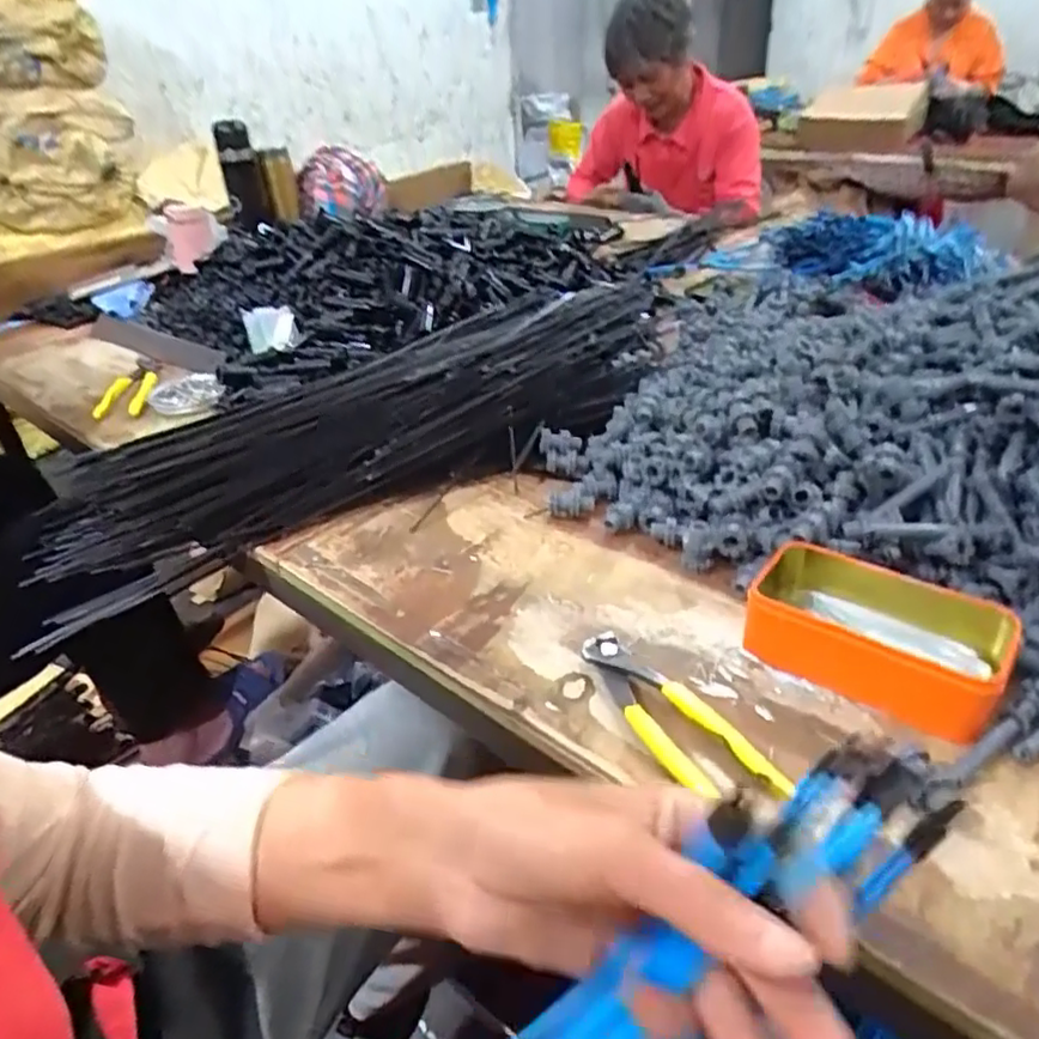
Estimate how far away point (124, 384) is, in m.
0.919
